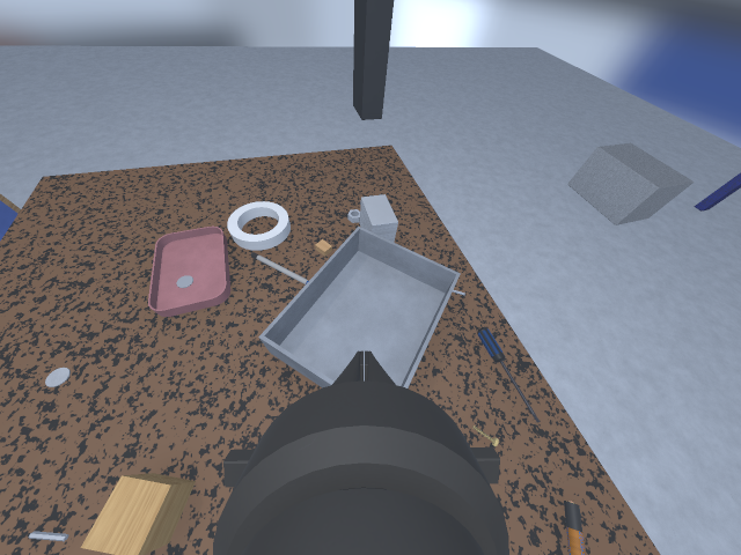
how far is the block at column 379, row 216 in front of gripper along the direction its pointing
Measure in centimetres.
approximately 30cm
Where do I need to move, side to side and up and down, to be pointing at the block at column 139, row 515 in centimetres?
20cm left, 17cm down
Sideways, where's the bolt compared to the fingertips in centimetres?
16cm right
